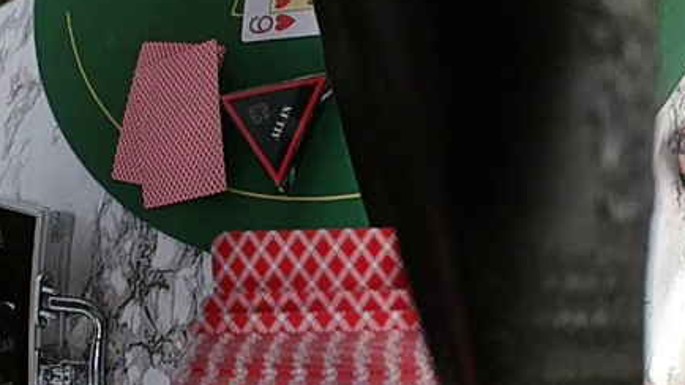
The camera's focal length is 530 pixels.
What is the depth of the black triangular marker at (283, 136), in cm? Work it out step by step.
Physical span ≈ 5.0 cm
Edge pixels: (273, 86), (292, 177)
Apparent span = √((292 − 273)² + (177 − 86)²) = 93 px
Depth = focal length × physical span ÷ apparent span = 530 × 5.0 ÷ 93 = 28.5 cm
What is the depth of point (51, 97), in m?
0.306
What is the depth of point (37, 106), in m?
0.310
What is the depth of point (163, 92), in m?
0.286
